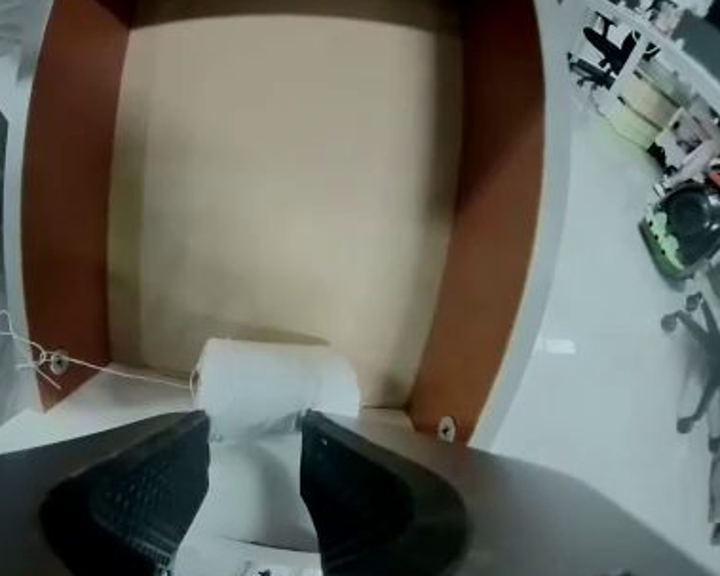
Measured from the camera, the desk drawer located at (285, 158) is 118 mm away.
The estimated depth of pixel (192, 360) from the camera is 129 mm.
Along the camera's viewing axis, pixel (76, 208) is 80 mm out.
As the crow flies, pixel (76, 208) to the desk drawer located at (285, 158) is 100 mm.
